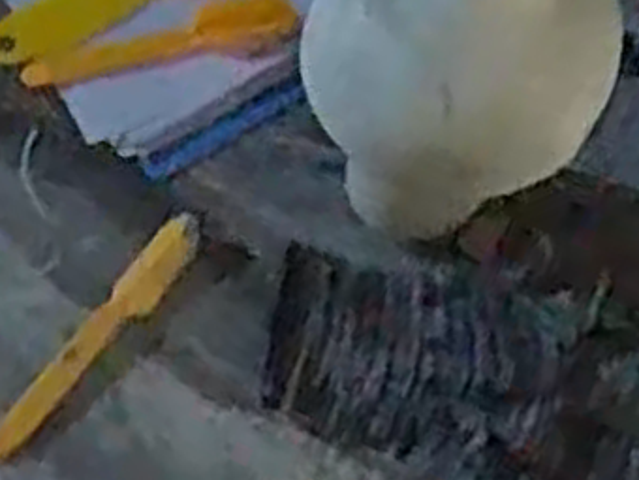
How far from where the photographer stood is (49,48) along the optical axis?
61.0 centimetres

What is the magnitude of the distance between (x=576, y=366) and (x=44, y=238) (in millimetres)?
220

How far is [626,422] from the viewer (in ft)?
1.853

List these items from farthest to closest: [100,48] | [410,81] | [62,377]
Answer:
[100,48] > [62,377] > [410,81]

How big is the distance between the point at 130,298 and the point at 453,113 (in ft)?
0.536

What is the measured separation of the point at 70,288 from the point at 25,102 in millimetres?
88

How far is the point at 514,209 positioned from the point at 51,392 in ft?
0.654

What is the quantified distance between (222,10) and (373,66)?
0.495 feet

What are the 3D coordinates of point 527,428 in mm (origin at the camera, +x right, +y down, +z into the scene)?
(79, 72, 558)

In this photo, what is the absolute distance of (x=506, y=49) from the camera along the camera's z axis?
1.579 feet

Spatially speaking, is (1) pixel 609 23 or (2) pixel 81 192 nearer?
(1) pixel 609 23

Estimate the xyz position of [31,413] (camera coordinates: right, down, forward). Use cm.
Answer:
(-11.3, 6.8, 54.8)

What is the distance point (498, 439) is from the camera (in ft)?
1.824

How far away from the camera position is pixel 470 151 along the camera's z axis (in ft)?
1.614

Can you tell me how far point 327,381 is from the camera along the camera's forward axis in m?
0.564

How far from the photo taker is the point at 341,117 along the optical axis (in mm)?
508

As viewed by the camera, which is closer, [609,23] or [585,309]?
[609,23]

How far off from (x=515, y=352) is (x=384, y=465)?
0.224 feet

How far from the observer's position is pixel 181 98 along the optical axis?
23.84 inches

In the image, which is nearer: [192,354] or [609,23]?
[609,23]

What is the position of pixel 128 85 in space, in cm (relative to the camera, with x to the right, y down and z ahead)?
(-8.3, -6.7, 60.6)

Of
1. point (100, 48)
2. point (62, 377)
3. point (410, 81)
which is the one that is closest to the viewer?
point (410, 81)

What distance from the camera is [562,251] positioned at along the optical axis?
0.572m
